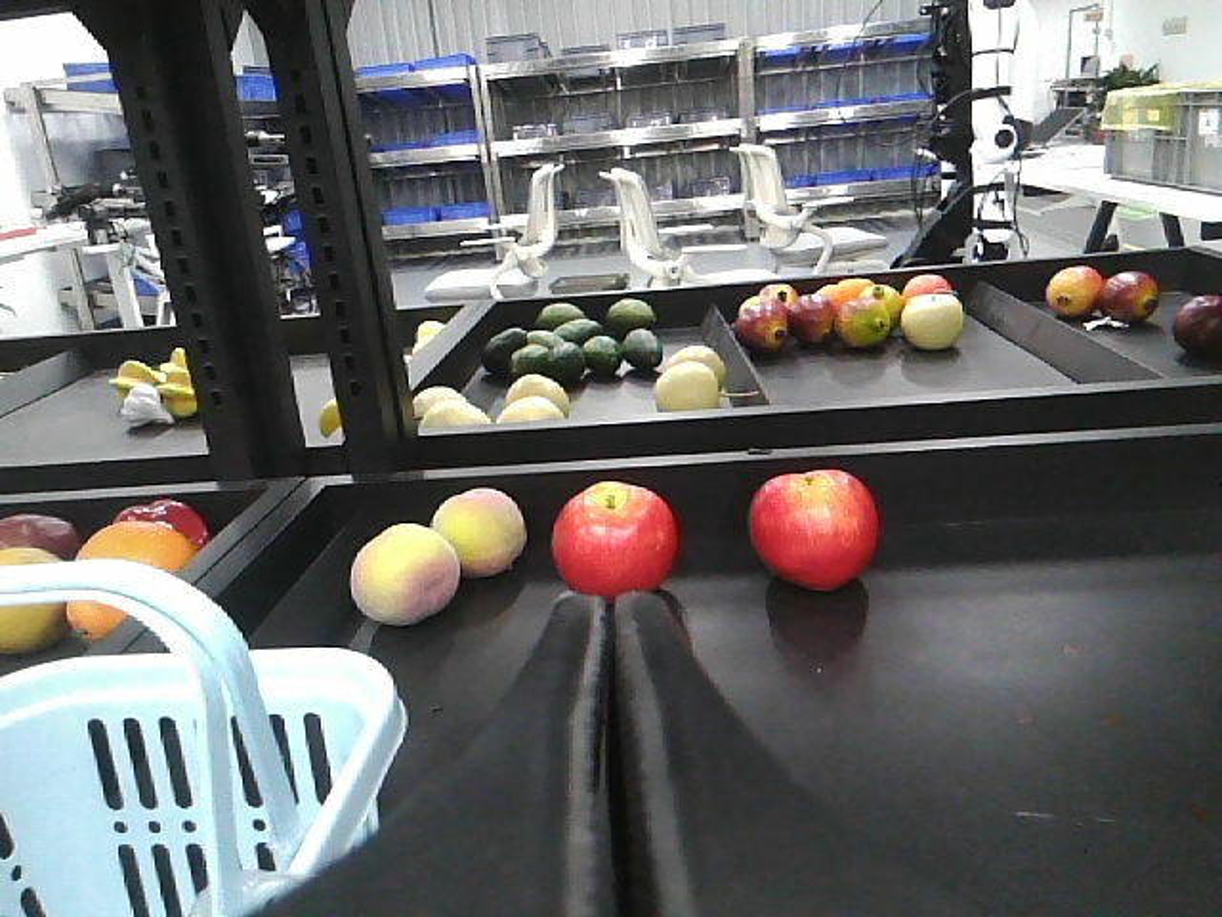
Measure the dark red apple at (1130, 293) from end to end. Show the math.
Actual size ≈ 7.5 cm
Edges: (1117, 320), (1142, 271)
Apparent size = √((1142 - 1117)² + (320 - 271)²) = 55 px
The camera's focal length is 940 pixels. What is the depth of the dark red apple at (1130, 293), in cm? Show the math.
Distance = focal length · actual size / apparent size = 940 · 7.5 / 55 = 128.2 cm
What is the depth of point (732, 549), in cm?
81.1
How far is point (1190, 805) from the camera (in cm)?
48.2
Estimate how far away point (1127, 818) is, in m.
0.478
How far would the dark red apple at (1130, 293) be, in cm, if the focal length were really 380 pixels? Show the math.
Distance = focal length · actual size / apparent size = 380 · 7.5 / 55 = 51.8 cm
